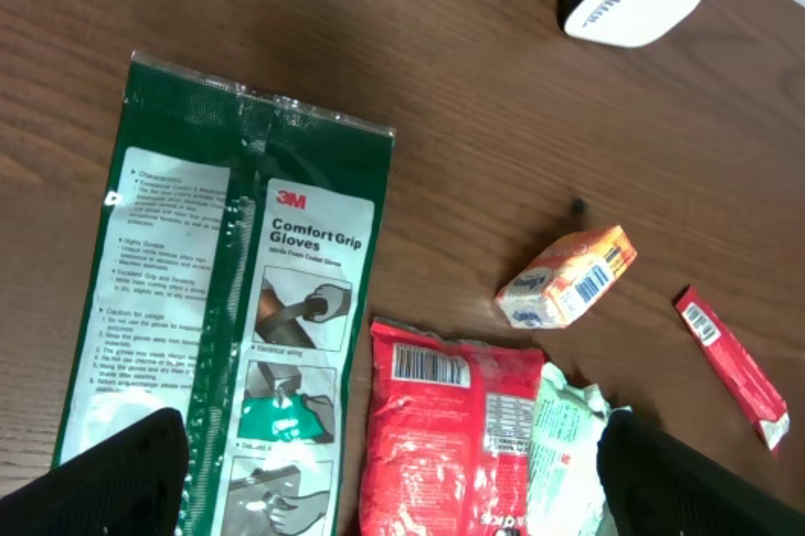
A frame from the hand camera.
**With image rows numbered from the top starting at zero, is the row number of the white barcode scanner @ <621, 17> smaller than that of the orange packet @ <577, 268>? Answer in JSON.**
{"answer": "yes"}

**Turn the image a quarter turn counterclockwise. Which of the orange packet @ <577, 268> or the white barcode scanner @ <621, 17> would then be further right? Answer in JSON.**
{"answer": "the orange packet"}

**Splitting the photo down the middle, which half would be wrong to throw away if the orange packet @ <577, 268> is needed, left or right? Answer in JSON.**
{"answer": "right"}

